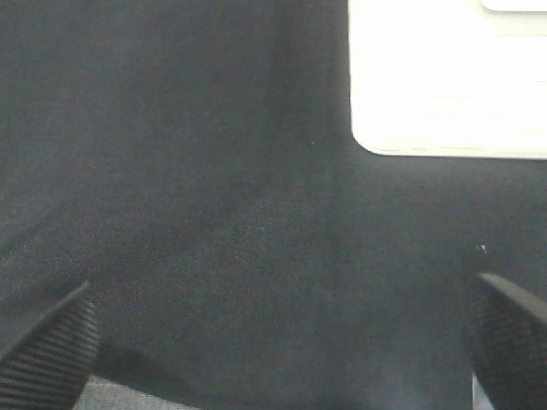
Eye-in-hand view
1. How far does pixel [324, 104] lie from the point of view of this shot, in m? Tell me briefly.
Roughly 0.488 m from the viewpoint.
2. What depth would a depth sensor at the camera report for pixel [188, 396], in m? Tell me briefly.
0.328 m or so.
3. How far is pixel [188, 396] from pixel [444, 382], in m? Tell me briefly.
About 0.175 m, straight-line.
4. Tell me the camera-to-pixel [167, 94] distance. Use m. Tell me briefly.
0.508 m.
